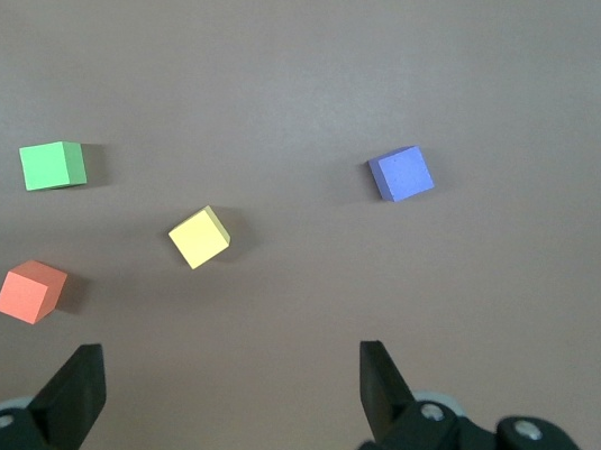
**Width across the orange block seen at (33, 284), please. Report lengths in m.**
roughly 0.078 meters

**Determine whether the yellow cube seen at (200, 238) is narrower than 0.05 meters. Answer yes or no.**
no

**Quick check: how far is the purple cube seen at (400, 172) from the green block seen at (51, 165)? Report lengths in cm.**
It comes to 47.0 centimeters.

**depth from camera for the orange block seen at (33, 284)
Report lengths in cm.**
Roughly 59.2 centimeters.

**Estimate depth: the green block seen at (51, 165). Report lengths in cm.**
58.3 centimeters from the camera.

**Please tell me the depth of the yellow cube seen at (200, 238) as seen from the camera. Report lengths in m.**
0.591 meters.

